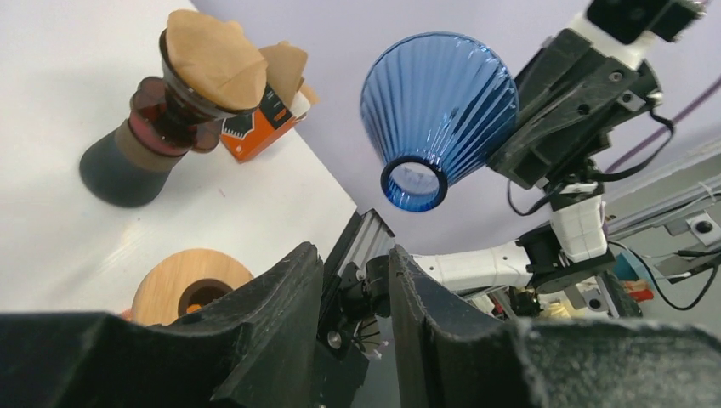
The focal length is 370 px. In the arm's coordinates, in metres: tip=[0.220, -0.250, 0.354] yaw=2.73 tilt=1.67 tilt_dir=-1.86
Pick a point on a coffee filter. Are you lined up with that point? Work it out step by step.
Coffee filter: pixel (212, 54)
Where the gripper would land if lowered straight down: below the image
Error right in the image ~ -0.088 m
Error up in the image ~ 0.256 m
Image right, in the arm's axes = (cos(yaw), sin(yaw)) = (cos(2.73), sin(2.73)) = (-0.916, 0.400)
Image up, in the arm's axes = (-sin(yaw), cos(yaw)) = (-0.400, -0.916)
Move = error right * image right + error up * image up = -0.088 * (-0.916, 0.400) + 0.256 * (-0.400, -0.916) = (-0.022, -0.270) m
Target = tip + move = (0.220, -0.250) + (-0.022, -0.270) = (0.198, -0.520) m
Distance to move = sqrt((-0.022)**2 + (-0.270)**2) = 0.271 m
Lined up (within 0.02 m)? 0.271 >= 0.02, so no
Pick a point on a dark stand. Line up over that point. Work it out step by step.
Dark stand: pixel (120, 169)
Where the gripper would land if lowered straight down: below the image
Error right in the image ~ -0.087 m
Error up in the image ~ 0.223 m
Image right, in the arm's axes = (cos(yaw), sin(yaw)) = (cos(2.73), sin(2.73)) = (-0.916, 0.400)
Image up, in the arm's axes = (-sin(yaw), cos(yaw)) = (-0.400, -0.916)
Move = error right * image right + error up * image up = -0.087 * (-0.916, 0.400) + 0.223 * (-0.400, -0.916) = (-0.010, -0.239) m
Target = tip + move = (0.220, -0.250) + (-0.010, -0.239) = (0.210, -0.489) m
Distance to move = sqrt((-0.010)**2 + (-0.239)**2) = 0.239 m
Already lined up (within 0.02 m)? 0.239 >= 0.02, so no
